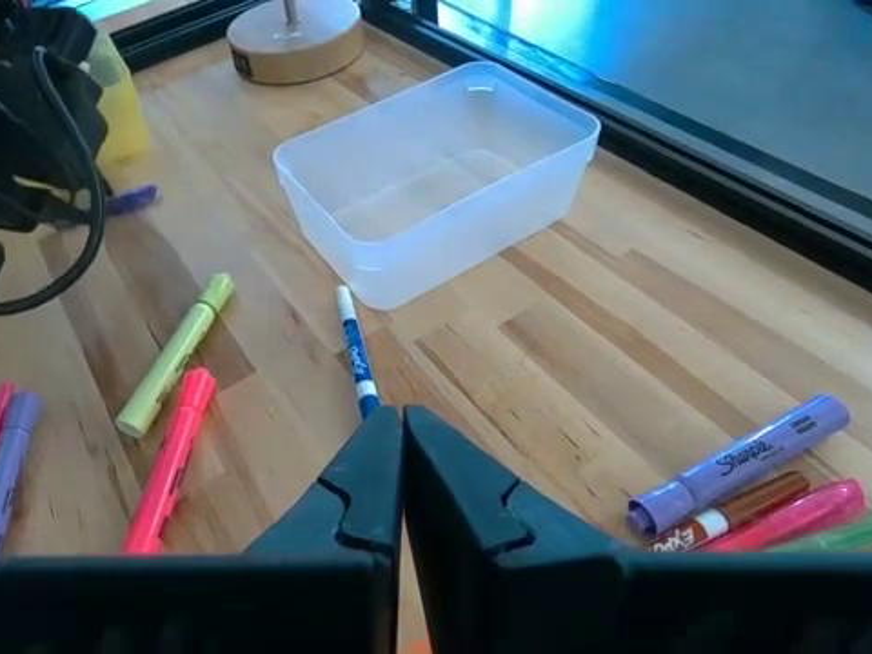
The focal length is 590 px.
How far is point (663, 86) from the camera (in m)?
2.080
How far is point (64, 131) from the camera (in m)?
0.299
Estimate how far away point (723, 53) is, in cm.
217.0
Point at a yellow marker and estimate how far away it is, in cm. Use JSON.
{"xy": [133, 420], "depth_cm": 32.8}
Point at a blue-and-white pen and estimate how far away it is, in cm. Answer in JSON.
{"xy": [356, 347], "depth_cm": 35.0}
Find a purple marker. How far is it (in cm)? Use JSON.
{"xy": [800, 429], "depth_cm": 27.9}
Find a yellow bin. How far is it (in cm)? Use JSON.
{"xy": [126, 142], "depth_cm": 52.6}
